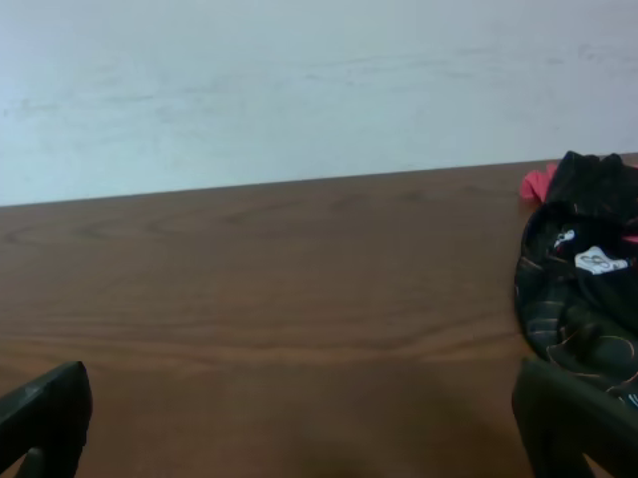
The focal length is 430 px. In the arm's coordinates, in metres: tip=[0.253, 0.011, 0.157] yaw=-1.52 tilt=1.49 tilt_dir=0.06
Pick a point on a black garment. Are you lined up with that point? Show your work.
Black garment: pixel (625, 332)
Spot straight below the gripper: below the picture
Gap right in the picture ≈ 0.195 m
Gap up in the picture ≈ 0.148 m
Picture right, in the arm's axes = (cos(yaw), sin(yaw)) = (cos(-1.52), sin(-1.52)) = (0.051, -0.999)
Picture up, in the arm's axes = (-sin(yaw), cos(yaw)) = (0.999, 0.051)
Move = gap right · picture right + gap up · picture up = 0.195 · (0.051, -0.999) + 0.148 · (0.999, 0.051) = (0.158, -0.187) m
Goal = tip + move = (0.253, 0.011) + (0.158, -0.187) = (0.411, -0.176) m
Length of the move = √(0.158² + (-0.187)²) = 0.245 m
Lined up (within 0.02 m)? 0.245 ≥ 0.02, so no
